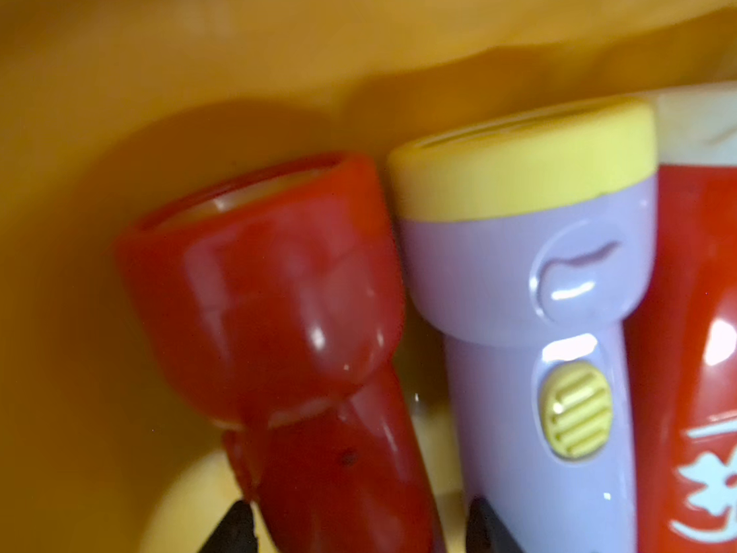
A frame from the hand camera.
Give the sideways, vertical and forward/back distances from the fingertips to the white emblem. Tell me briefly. The white emblem is 0.079 m right, 0.008 m up and 0.003 m forward.
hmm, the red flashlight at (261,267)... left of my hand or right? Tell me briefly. For the red flashlight at (261,267), it's left.
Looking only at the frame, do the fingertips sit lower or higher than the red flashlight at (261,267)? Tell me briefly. The fingertips are lower in the frame.
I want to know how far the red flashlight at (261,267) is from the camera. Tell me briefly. About 0.062 m from the camera.
